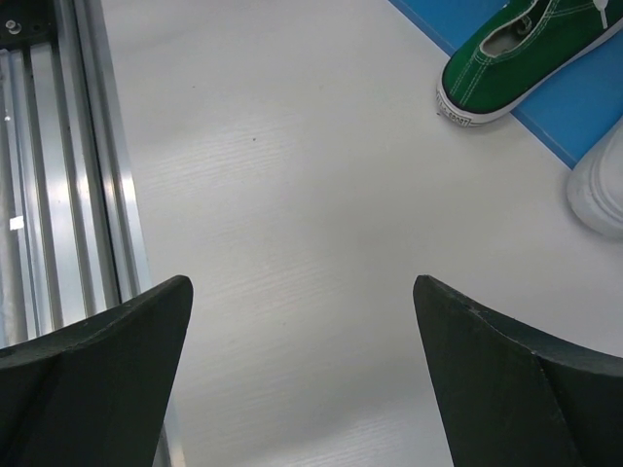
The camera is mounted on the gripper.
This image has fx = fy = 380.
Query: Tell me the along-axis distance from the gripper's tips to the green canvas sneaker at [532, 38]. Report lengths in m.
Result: 0.230
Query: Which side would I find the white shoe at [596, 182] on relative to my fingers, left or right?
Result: right
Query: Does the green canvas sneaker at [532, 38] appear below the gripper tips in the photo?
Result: no
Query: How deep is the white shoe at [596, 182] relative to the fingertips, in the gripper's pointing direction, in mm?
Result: 138
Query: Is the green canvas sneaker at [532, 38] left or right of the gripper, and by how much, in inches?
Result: right: 7.1
